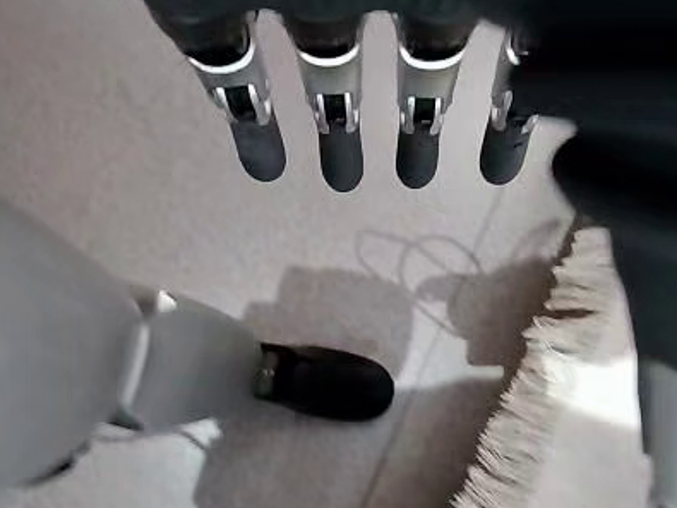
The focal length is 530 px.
Is the spot at pixel column 283, row 251 farther from the camera than the spot at pixel column 317, row 7, or is it the other way around?
The spot at pixel column 283, row 251.

Can you tell me whether the spot at pixel column 407, row 258 or the spot at pixel column 576, row 340 is closer to the camera?
The spot at pixel column 576, row 340.

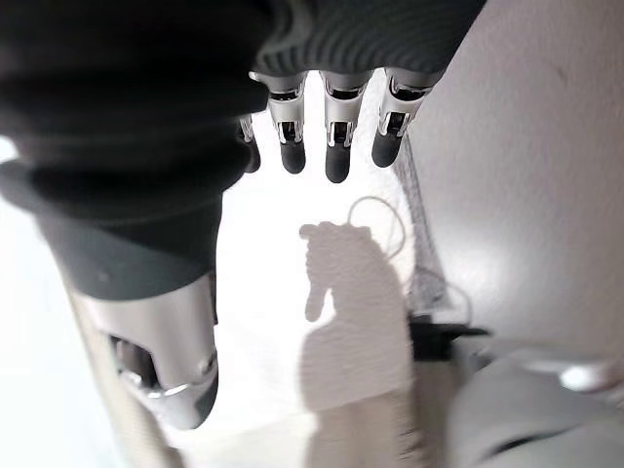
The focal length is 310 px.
Is the spot at pixel column 166, row 375 farther from the camera than the spot at pixel column 94, row 195, or is it the other way around?
The spot at pixel column 166, row 375.

Can you tell me whether the spot at pixel column 449, row 220 or the spot at pixel column 179, row 280 is closer to the camera?
The spot at pixel column 179, row 280.

